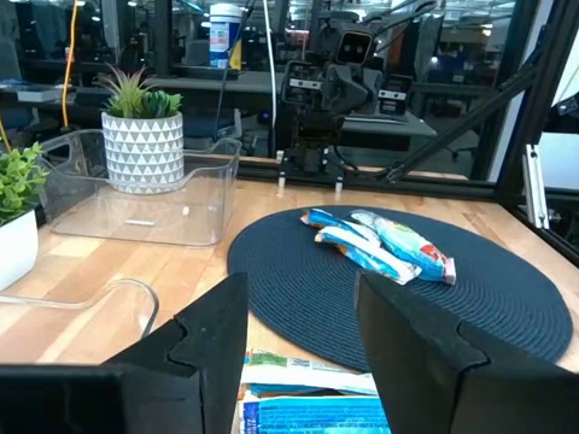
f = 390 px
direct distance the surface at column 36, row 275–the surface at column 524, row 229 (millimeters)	705
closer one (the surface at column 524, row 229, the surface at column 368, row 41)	surface at column 368, row 41
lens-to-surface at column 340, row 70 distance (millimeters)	542
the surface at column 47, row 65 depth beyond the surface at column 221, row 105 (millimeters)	1845
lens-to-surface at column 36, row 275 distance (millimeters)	402
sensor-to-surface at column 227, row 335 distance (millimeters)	75
